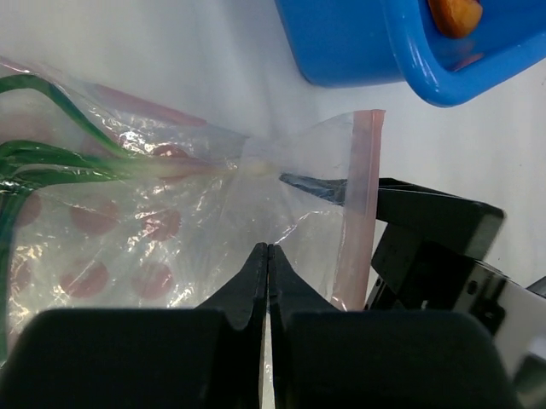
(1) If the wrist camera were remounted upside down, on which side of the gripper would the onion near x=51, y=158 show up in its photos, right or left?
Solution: right
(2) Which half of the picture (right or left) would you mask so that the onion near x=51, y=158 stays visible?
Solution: right
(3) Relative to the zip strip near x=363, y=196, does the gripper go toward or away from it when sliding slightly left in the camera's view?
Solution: away from
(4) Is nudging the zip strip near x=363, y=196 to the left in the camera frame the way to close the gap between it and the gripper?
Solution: yes
